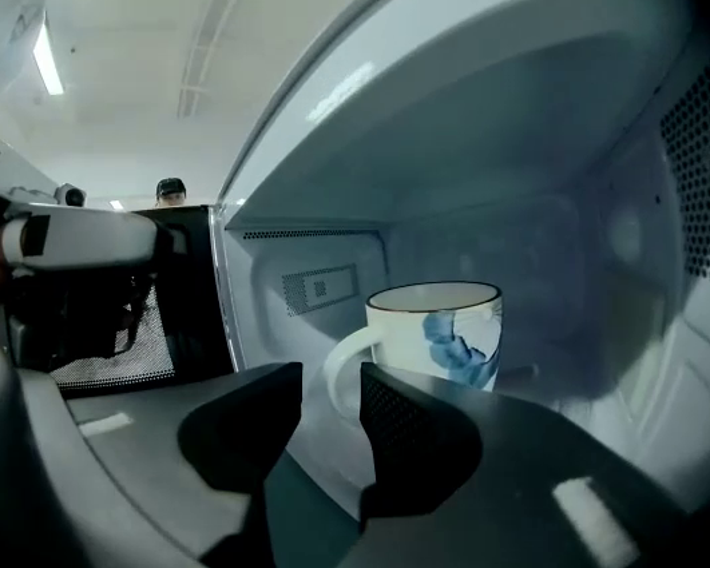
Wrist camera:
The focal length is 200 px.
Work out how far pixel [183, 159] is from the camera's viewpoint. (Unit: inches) about 78.7 inches
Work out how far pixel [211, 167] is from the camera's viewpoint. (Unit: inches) about 91.5 inches
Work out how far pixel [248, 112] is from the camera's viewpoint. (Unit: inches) about 87.6 inches
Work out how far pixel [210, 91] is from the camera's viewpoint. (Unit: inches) about 60.7 inches
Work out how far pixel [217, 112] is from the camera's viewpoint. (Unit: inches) about 76.9 inches
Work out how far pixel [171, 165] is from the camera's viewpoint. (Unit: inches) about 75.5 inches
